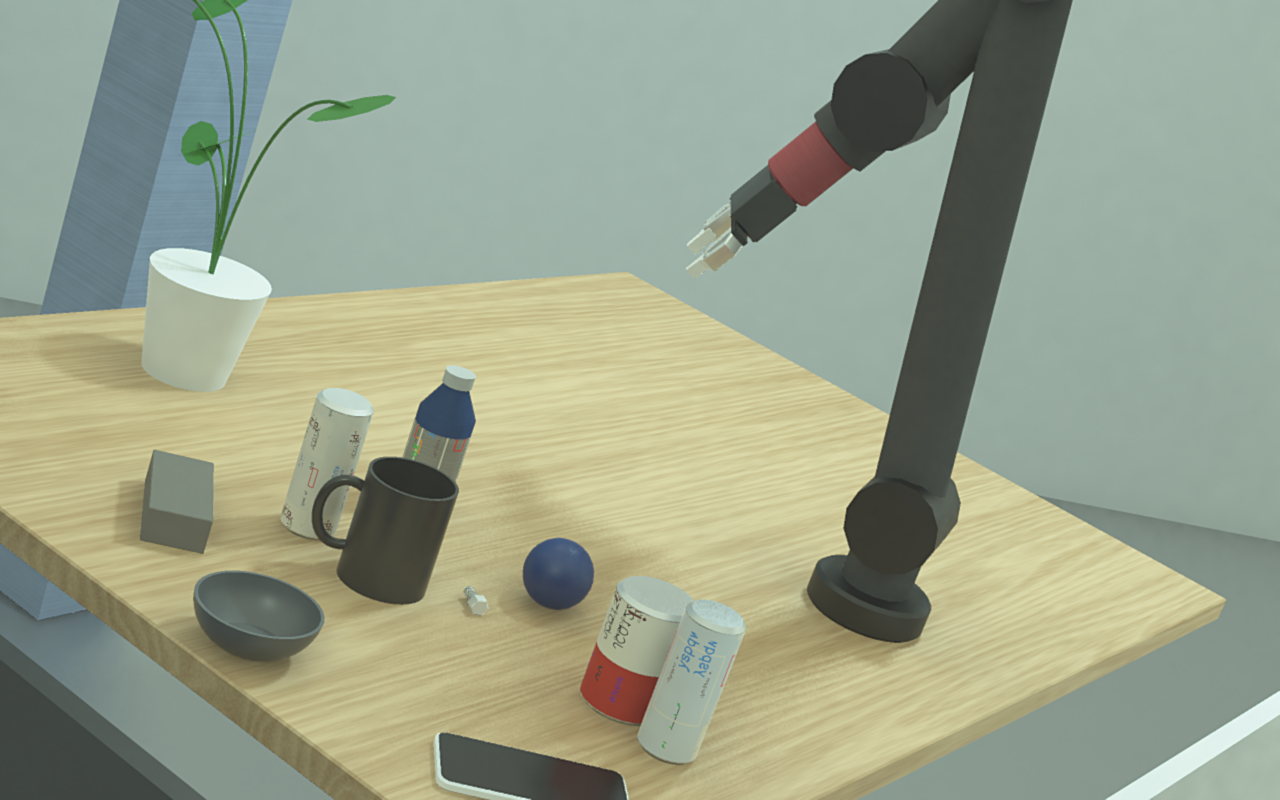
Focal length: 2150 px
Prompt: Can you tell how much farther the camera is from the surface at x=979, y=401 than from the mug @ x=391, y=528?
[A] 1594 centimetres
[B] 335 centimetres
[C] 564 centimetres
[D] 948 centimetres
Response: [B] 335 centimetres

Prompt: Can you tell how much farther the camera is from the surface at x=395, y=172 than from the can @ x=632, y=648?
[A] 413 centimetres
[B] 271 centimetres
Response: [B] 271 centimetres

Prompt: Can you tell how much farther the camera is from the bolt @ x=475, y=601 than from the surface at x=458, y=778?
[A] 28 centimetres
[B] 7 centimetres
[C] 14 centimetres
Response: [A] 28 centimetres

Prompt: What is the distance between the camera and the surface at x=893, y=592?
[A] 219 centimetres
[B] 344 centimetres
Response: [A] 219 centimetres

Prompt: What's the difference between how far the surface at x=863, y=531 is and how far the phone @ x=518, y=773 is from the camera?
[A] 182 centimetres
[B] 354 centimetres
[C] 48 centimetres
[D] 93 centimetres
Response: [C] 48 centimetres

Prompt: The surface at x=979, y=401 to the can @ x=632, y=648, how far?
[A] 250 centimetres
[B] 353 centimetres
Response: [B] 353 centimetres

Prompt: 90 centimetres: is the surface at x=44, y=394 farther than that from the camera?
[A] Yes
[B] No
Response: [A] Yes

